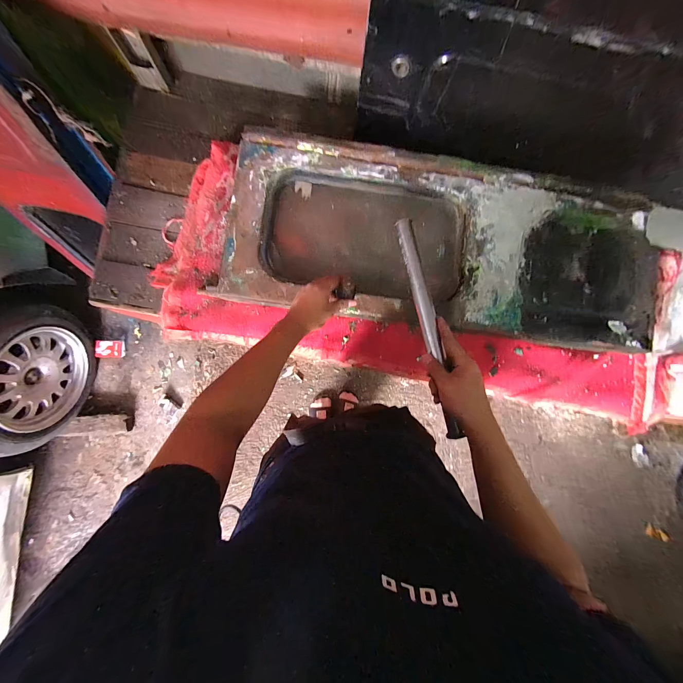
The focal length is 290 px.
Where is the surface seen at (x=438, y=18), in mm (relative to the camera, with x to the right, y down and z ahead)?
(157, -521, 472)

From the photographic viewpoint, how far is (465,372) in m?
0.400

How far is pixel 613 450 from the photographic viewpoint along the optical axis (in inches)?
54.69

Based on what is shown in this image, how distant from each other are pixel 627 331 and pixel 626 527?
4.550 feet

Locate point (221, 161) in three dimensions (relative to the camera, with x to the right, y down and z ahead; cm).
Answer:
(-27.9, -42.0, 68.3)

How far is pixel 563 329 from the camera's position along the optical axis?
672mm

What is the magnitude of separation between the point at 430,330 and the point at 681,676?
2.239 meters

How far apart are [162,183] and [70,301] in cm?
86.7

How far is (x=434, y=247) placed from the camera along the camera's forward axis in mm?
685

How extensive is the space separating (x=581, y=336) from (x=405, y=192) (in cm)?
52.7

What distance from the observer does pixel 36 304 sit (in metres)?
1.073

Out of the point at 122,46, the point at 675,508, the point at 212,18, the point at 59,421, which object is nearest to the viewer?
the point at 212,18

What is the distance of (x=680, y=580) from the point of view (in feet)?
4.442

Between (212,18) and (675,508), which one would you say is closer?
(212,18)

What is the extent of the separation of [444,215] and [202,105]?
2.209 feet

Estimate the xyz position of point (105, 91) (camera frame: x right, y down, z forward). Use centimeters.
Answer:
(-68.1, -72.0, 84.3)

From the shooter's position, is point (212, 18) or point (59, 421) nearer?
point (212, 18)

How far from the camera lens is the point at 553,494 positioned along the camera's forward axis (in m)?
1.401

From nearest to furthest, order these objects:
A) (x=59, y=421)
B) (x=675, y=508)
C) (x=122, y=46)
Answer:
(x=122, y=46) < (x=59, y=421) < (x=675, y=508)

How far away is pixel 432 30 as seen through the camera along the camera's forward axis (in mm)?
488

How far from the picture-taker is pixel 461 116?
60.2 centimetres

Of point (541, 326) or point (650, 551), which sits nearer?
point (541, 326)

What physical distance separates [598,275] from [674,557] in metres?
1.667
